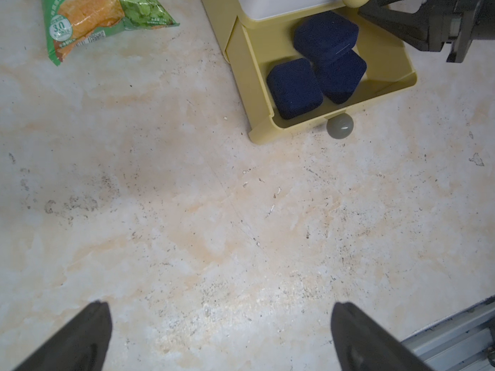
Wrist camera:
I want to know the distance between the gripper fingertips and the grey knob at pixel column 340, row 125. Measure in centimetres.
24.8
in gripper frame, up/down to the green snack packet at pixel column 99, row 0 (centimetres)? Use signs: + is up.
12.1
Compared with the jaws, is the green snack packet at pixel column 99, row 0 on the left or the right?
left
Question for the scene: gripper goes 10 centimetres ahead in its facing direction — is the green snack packet at pixel column 99, row 0 still beyond it?
Yes.
